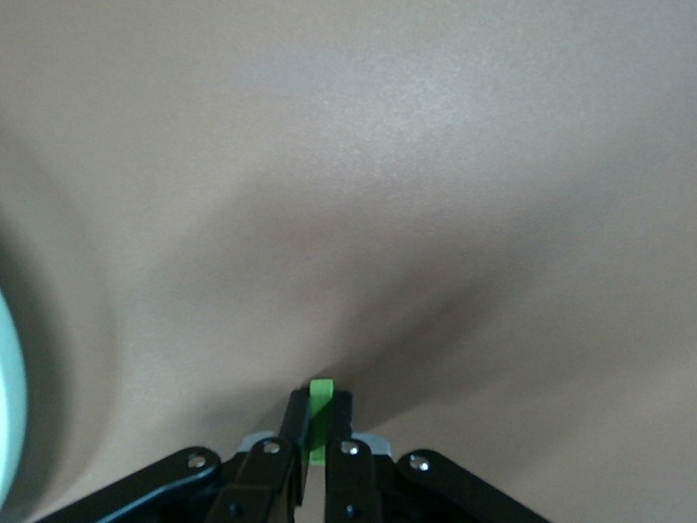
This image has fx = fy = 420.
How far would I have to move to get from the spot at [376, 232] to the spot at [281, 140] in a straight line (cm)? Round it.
~5 cm
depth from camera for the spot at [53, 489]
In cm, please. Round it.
~18 cm
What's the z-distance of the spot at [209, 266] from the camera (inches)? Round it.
~6 in
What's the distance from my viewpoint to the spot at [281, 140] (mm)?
~149 mm
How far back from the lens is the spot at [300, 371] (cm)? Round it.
~16 cm
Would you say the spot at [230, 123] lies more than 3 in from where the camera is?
Yes
